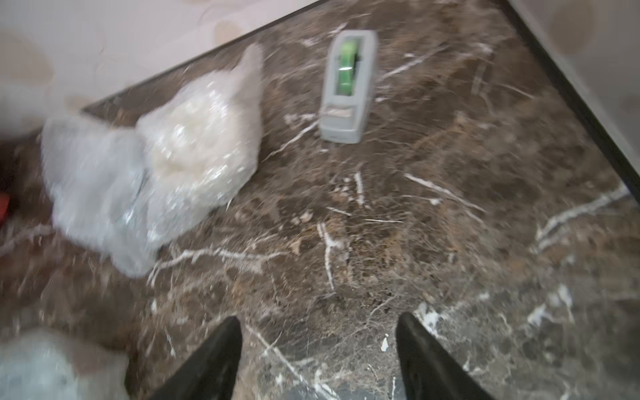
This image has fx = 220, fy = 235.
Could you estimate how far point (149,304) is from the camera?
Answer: Around 28.9 centimetres
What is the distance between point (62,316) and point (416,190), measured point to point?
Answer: Around 50.2 centimetres
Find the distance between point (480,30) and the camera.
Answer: Around 28.2 centimetres
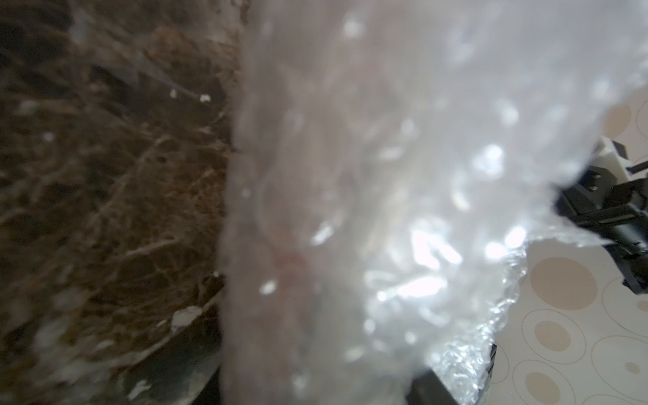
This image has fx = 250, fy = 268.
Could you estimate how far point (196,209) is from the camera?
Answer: Around 8.3 centimetres
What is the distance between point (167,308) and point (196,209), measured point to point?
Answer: Around 3.2 centimetres
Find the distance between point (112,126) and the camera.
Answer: Around 6.5 centimetres
